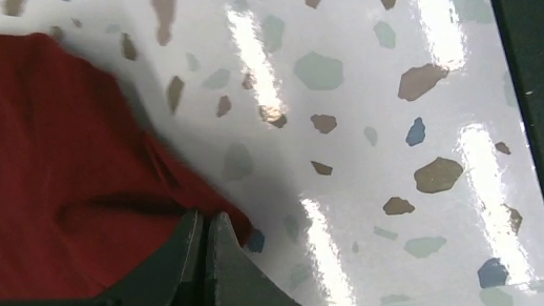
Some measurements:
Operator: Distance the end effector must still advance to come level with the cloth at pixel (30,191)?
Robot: Approximately 54 millimeters.
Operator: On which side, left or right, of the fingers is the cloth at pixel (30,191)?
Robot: I'd say left.
